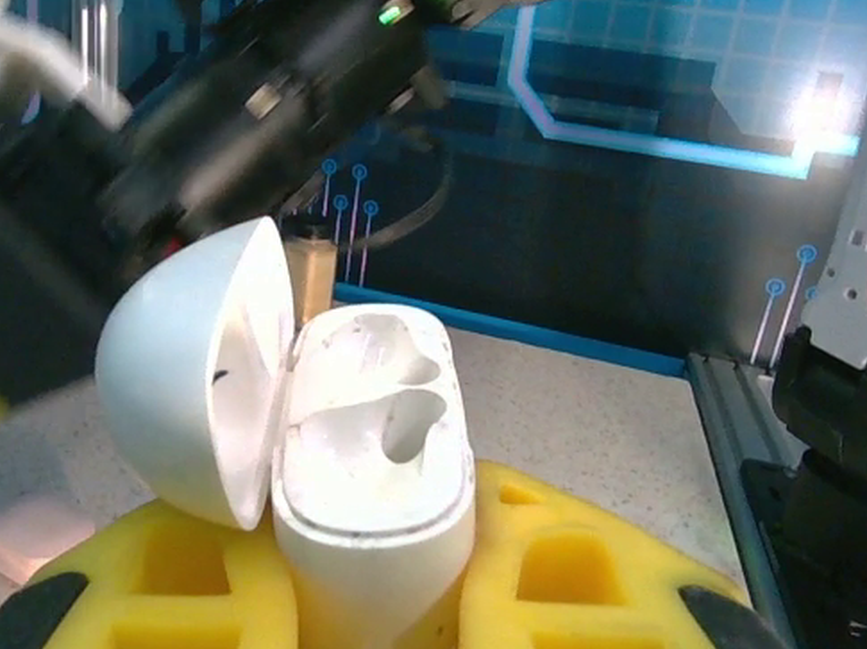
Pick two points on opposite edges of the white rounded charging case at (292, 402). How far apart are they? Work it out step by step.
True size ≈ 4.3 cm
Endpoints: (160, 264), (460, 577)
Apparent size = sqrt((460 - 160)^2 + (577 - 264)^2) = 434 px
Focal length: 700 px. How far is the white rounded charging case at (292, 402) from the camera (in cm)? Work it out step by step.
Depth = focal length * true size / apparent size = 700 * 4.3 / 434 = 6.9 cm
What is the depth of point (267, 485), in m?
0.07
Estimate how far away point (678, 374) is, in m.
0.71
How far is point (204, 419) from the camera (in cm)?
6.1
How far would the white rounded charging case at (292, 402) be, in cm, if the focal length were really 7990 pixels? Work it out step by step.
Depth = focal length * true size / apparent size = 7990 * 4.3 / 434 = 79.2 cm
